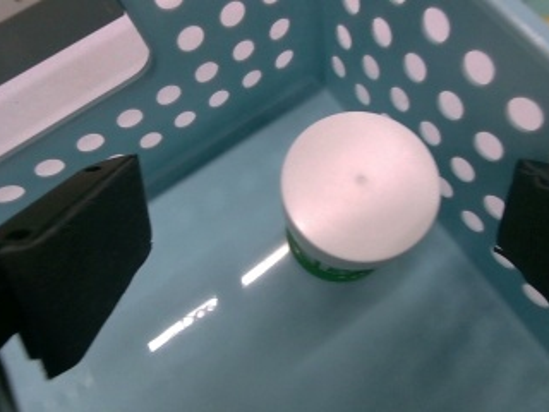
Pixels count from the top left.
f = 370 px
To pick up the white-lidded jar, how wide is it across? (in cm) 3.9 cm
